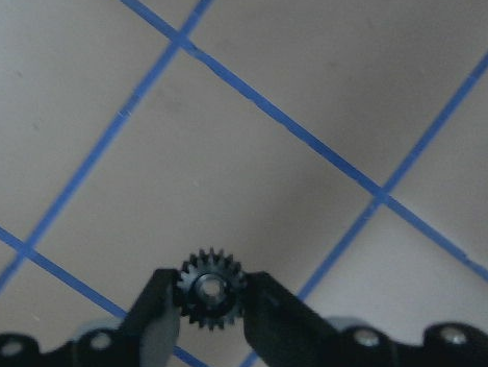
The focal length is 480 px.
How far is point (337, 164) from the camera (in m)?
0.452
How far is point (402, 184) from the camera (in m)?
0.458
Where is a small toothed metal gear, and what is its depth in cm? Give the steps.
Pixel: (210, 286)
Opposite edges: (206, 326), (215, 252)
Size in the image = sqrt((215 - 206)**2 + (326 - 252)**2) = 75 px
True size ~ 2.1 cm
Depth = focal length * true size / size in the image = 480 * 2.1 / 75 = 13.4 cm
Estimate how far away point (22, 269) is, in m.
0.452
